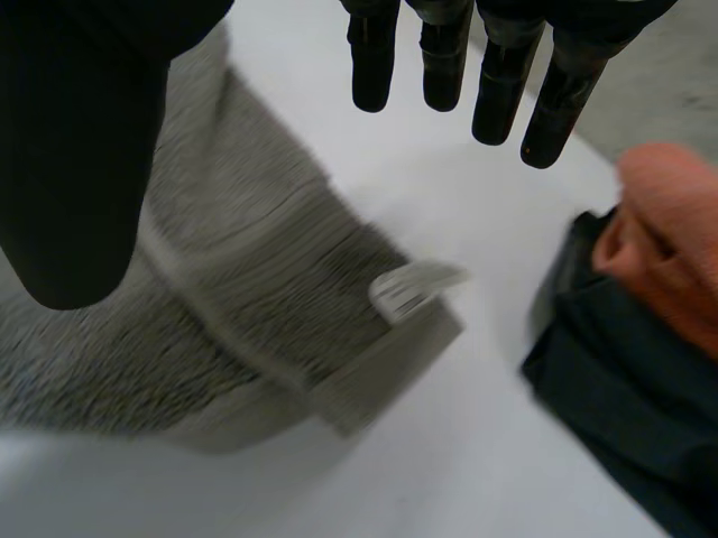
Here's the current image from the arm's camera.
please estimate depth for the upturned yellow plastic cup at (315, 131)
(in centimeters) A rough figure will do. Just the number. Not in this picture.
Can you tell how far the spot at pixel (473, 100) is from the camera in centimeters? A rough figure will do. Just the number. 47
dark cloth visible? Yes.
